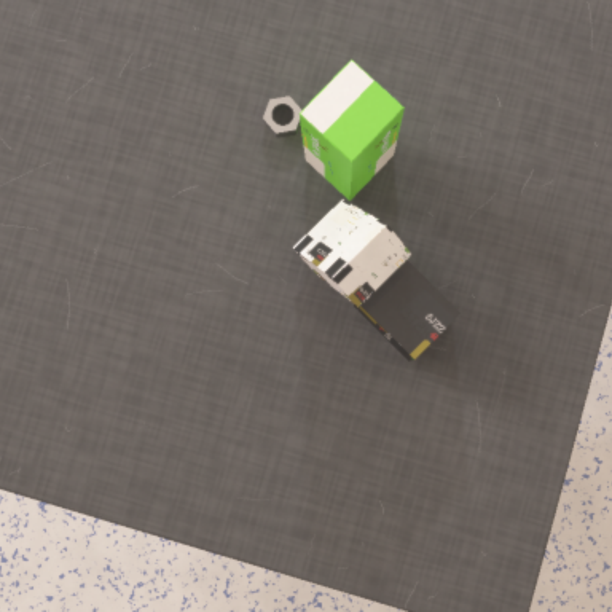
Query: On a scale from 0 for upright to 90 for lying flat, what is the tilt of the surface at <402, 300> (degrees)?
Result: approx. 90 deg
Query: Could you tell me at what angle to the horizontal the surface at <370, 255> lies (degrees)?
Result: approx. 33 deg
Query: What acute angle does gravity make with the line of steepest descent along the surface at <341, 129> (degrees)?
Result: approx. 90 deg
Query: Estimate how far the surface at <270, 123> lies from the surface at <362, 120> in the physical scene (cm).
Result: approx. 12.6 cm
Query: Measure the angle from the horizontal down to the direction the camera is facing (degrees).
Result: approx. 84 deg
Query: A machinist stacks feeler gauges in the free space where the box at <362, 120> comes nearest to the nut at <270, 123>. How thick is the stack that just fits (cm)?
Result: approx. 1.8 cm
